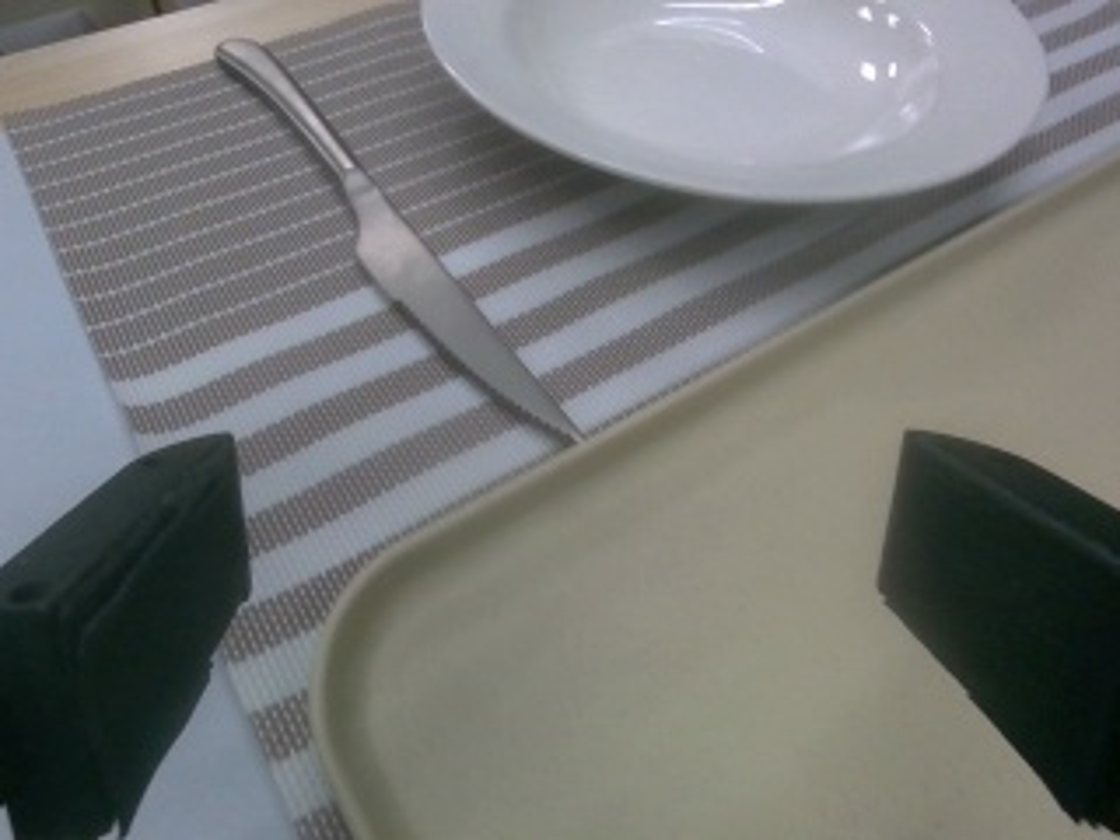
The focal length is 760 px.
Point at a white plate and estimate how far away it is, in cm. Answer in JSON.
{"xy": [761, 99], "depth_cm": 28.1}
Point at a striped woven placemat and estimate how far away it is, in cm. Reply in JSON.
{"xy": [631, 281], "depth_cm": 23.1}
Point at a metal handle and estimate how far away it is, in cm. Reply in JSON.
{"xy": [246, 57], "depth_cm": 29.5}
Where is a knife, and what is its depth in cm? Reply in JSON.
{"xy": [411, 274], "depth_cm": 22.8}
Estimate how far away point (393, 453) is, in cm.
19.2
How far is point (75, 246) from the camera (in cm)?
23.6
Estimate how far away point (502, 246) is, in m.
0.240
